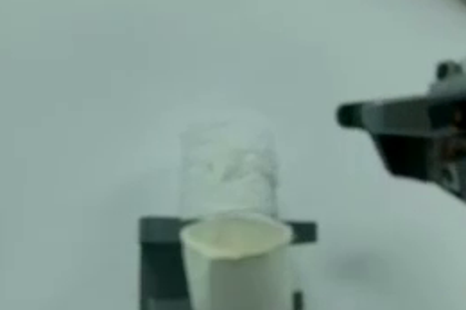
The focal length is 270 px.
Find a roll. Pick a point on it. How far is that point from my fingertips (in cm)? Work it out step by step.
Where the fingertips would meet: at (262, 308), depth ≈ 11.0 cm
Roll: at (226, 167), depth ≈ 22.9 cm
Ahead = object depth - fingertip depth = 22.9 - 11.0 = 11.9 cm
Right of the fingertips ≈ -2.2 cm
Down from the fingertips ≈ -6.8 cm
Total distance = √(ahead² + right² + down²) = √(11.9² + (-2.2)² + (-6.8)²) = 13.9 cm
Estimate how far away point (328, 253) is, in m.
0.361
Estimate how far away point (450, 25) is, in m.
0.868
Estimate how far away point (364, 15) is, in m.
0.591
